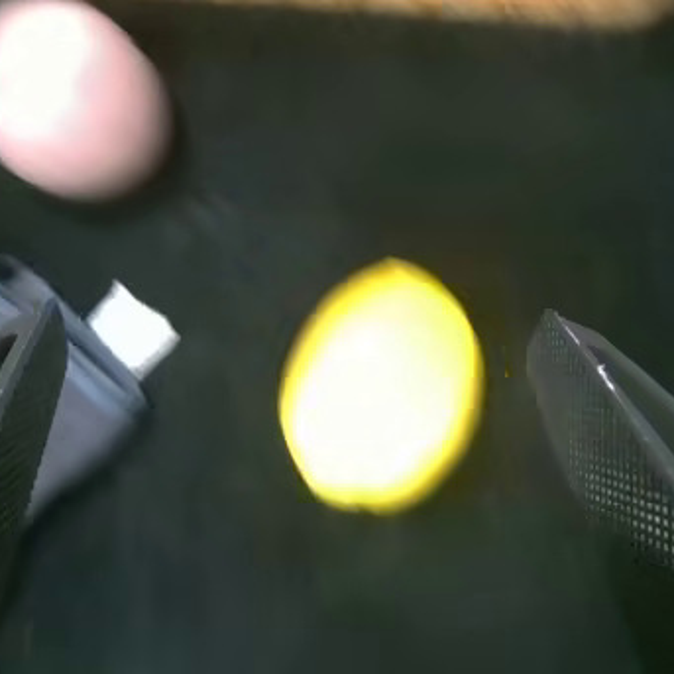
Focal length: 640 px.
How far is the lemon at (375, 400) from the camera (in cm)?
21.2
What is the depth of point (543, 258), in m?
0.248
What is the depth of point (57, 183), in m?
0.231
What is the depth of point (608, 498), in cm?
9.8
